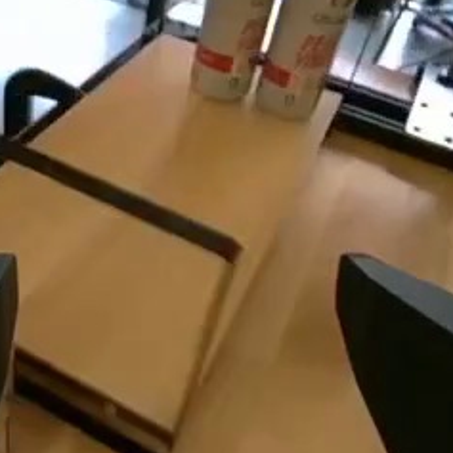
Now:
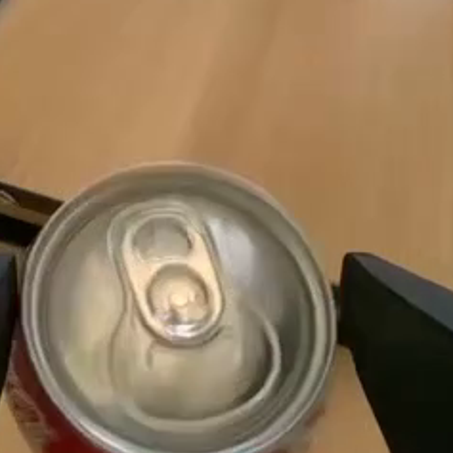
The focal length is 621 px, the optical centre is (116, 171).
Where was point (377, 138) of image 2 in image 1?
[146, 313]
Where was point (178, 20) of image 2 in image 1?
[58, 227]
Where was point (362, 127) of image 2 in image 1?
[139, 305]
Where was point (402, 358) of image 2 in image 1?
on the gripper
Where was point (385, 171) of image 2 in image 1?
[142, 331]
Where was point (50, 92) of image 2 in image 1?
out of view
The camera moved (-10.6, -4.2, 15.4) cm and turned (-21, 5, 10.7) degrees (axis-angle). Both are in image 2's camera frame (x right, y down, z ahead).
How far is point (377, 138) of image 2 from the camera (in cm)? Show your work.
Match in image 1: (146, 313)
Lens distortion: small
Without the rotation = (146, 313) rotated by (21, -5, -10.7) degrees = (96, 81)
Shift in x = 96 − 377 = -281 px
Pixels from centre = 96 − 116 = -20 px
Depth = (focal length × move right − pixels from centre × move ahead) / shift = (621 × (-10.6) − (-20) × 15.4) / (-281) = (-6582.6 − (-308)) / (-281) = -6274.6 / (-281) = 22.3 cm
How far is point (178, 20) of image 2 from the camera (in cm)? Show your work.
Match in image 1: (58, 227)
Lens distortion: small
Without the rotation = (58, 227) rotated by (21, -5, -10.7) degrees = (-10, 11)
Shift in x = -10 − 178 = -188 px
Pixels from centre = -10 − 116 = -126 px
Depth = (focal length × move right − pixels from centre × move ahead) / shift = (621 × (-10.6) − (-126) × 15.4) / (-188) = (-6582.6 − (-1940.4)) / (-188) = -4642.2 / (-188) = 24.7 cm
